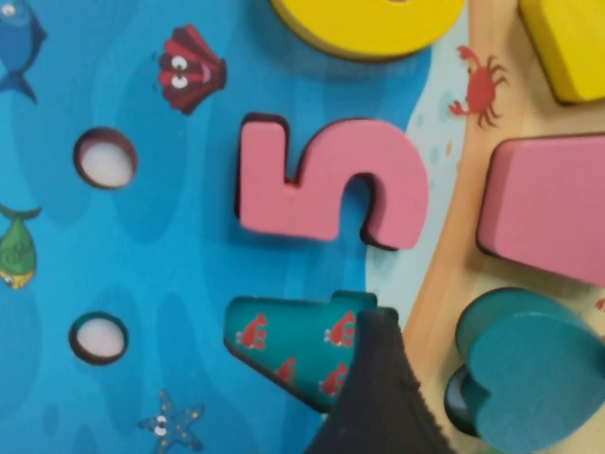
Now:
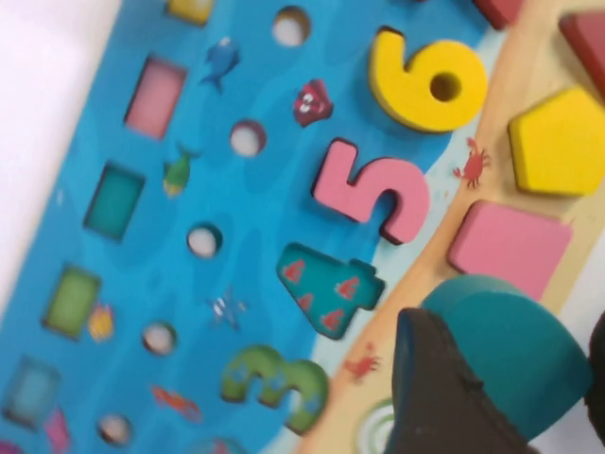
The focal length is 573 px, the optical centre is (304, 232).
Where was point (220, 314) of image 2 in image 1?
[165, 434]
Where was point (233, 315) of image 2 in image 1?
[185, 431]
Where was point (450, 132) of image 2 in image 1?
[428, 48]
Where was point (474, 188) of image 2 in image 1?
[489, 125]
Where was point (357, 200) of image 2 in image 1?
[311, 207]
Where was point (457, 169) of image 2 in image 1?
[454, 104]
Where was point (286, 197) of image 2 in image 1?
[201, 232]
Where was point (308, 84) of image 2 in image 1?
[172, 40]
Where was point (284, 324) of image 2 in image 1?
[264, 417]
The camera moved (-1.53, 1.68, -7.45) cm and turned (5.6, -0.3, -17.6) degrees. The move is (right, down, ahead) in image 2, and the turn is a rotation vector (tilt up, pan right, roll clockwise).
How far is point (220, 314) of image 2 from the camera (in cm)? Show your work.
Same point in image 1: (165, 434)
Lens distortion: small
Without the rotation = (165, 434) rotated by (-5.6, 0.3, 17.6) degrees = (98, 444)
Parallax in y = 444 - 314 = 130 px
Pixels from centre = 444 - 232 = 212 px
Depth = (focal length * move down - pixels from centre * move ahead) / parallax = (573 * 1.68 - 212 * (-7.45)) / 130 = (962.64 - (-1579.4)) / 130 = 2542.04 / 130 = 19.6 cm
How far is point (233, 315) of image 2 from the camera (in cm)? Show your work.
Same point in image 1: (185, 431)
Lens distortion: small
Without the rotation = (185, 431) rotated by (-5.6, 0.3, 17.6) degrees = (119, 448)
Parallax in y = 448 - 315 = 133 px
Pixels from centre = 448 - 232 = 216 px
Depth = (focal length * move down - pixels from centre * move ahead) / parallax = (573 * 1.68 - 216 * (-7.45)) / 133 = (962.64 - (-1609.2)) / 133 = 2571.84 / 133 = 19.3 cm
